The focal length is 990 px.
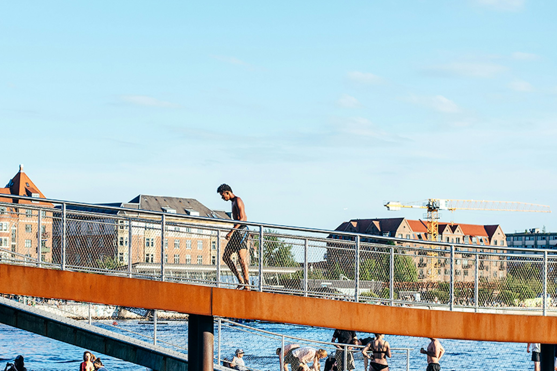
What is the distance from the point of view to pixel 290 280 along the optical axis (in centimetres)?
1838

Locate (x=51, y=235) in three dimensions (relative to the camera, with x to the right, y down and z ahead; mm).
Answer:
(-4164, 912, 17952)

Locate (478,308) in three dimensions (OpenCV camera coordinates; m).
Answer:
(3.86, 2.38, 19.23)

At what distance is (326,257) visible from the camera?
1846cm

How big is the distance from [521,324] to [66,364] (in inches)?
2009

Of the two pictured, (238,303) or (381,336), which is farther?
(381,336)

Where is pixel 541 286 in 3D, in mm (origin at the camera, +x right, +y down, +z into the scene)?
(5077, 1959, 19287)

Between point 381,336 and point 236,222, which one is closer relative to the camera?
point 236,222

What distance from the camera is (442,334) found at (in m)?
18.8

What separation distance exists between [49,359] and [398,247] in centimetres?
5663

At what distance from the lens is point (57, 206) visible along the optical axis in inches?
716

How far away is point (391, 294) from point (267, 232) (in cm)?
266

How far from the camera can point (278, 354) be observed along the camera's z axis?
21.9 metres

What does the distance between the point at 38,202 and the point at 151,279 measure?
2.57 m

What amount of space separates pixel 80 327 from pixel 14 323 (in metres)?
1.34

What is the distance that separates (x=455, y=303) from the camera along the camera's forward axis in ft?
63.1

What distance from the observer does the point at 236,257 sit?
18.1 m

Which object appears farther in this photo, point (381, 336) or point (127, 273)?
point (381, 336)

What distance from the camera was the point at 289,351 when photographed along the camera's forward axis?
2269 centimetres

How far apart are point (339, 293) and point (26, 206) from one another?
5946 mm

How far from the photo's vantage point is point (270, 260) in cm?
1830
